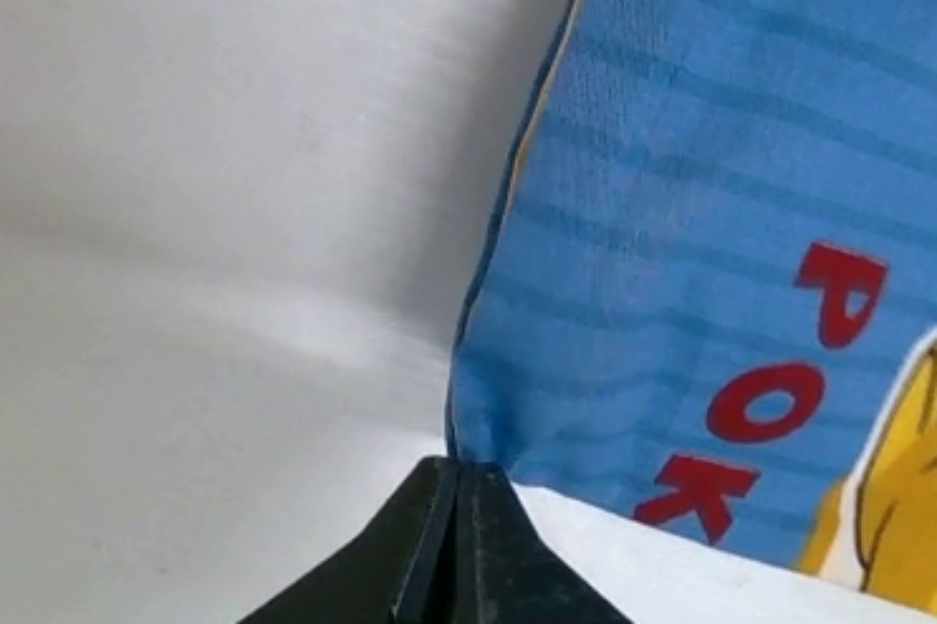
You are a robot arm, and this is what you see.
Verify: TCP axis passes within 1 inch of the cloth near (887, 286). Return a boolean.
False
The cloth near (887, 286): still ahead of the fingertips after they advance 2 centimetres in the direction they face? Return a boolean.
True
